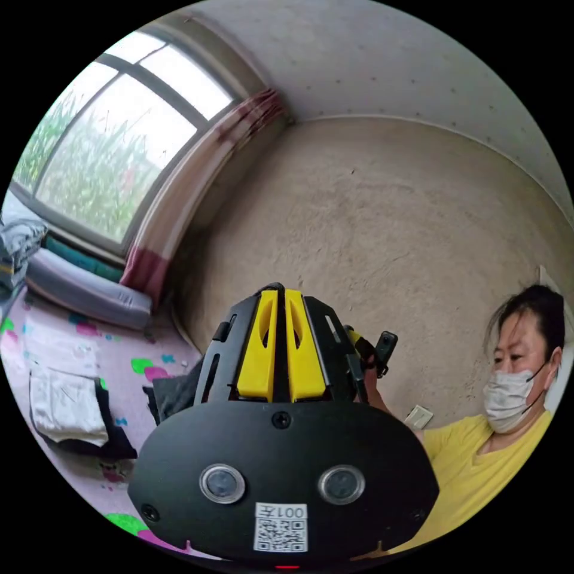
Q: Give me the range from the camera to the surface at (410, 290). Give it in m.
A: Approx. 0.551 metres.
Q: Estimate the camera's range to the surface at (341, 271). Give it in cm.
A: Approx. 71.0 centimetres.
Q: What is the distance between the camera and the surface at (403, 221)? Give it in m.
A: Approx. 0.617 metres.
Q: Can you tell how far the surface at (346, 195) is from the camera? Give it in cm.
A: Approx. 79.0 centimetres.
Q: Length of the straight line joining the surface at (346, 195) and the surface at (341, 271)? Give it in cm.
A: Approx. 43.8 centimetres.
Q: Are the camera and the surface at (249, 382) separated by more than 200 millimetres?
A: No.
